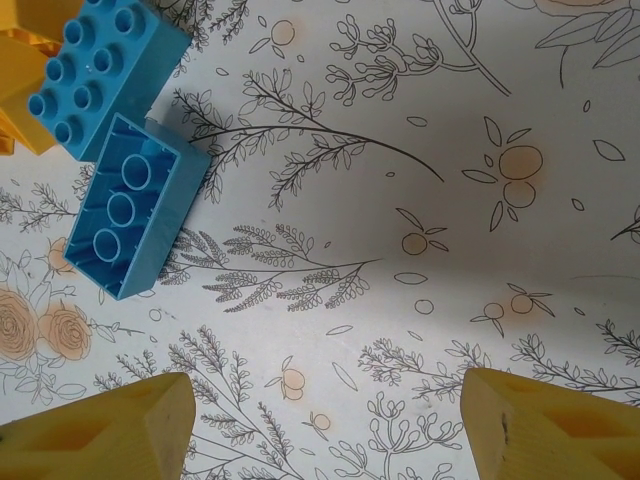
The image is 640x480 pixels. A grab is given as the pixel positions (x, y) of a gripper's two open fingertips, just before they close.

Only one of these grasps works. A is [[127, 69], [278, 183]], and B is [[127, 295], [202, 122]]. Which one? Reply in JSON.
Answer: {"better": "B", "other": "slips"}

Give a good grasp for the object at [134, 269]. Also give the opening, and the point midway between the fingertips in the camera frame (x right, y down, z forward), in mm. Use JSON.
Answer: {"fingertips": [[63, 214], [191, 326]], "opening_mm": 79, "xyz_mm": [-86, 12, 168]}

